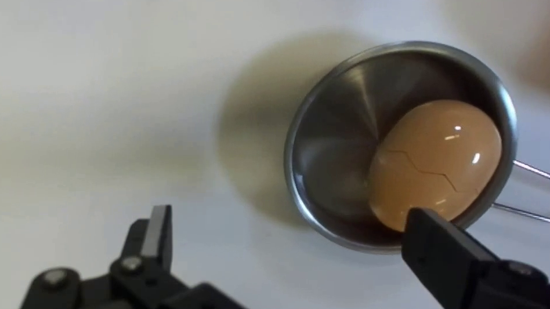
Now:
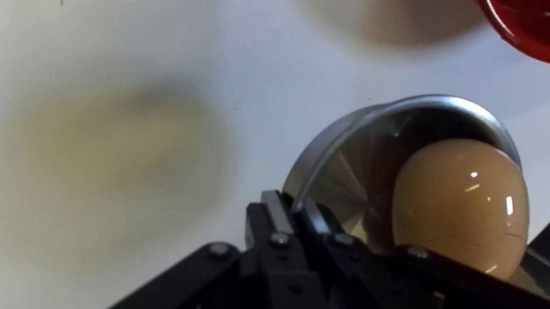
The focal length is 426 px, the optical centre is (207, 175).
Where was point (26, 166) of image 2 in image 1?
[123, 127]
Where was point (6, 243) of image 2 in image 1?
[83, 198]
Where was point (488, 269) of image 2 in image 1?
on the gripper
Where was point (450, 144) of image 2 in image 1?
moved
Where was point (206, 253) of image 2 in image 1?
on the gripper
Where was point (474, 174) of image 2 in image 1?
moved
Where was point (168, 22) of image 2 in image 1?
[298, 12]
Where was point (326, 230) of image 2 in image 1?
on the gripper
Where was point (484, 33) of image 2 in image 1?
out of view
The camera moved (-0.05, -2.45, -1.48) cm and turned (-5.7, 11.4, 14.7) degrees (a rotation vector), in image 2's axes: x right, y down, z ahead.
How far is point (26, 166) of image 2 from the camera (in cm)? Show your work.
In image 1: (123, 127)
Lens distortion: small
Corrected for the turn = (123, 127) rotated by (5.7, -11.4, -14.7) degrees = (13, 116)
Parallax in y = 116 − 166 = -50 px
Pixels from centre = 116 − 175 = -59 px
Depth = (focal length × move down − pixels from centre × move ahead) ÷ parallax = (426 × (-2.45) − (-59) × (-1.48)) ÷ (-50) = (-1043.7 − 87.32) ÷ (-50) = -1131.02 ÷ (-50) = 22.6 cm
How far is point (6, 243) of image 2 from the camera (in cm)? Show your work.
In image 1: (83, 198)
Lens distortion: small
Corrected for the turn = (83, 198) rotated by (5.7, -11.4, -14.7) degrees = (-9, 201)
Parallax in y = 201 − 243 = -42 px
Pixels from centre = 201 − 175 = 26 px
Depth = (focal length × move down − pixels from centre × move ahead) ÷ parallax = (426 × (-2.45) − 26 × (-1.48)) ÷ (-42) = (-1043.7 − (-38.48)) ÷ (-42) = -1005.22 ÷ (-42) = 23.9 cm
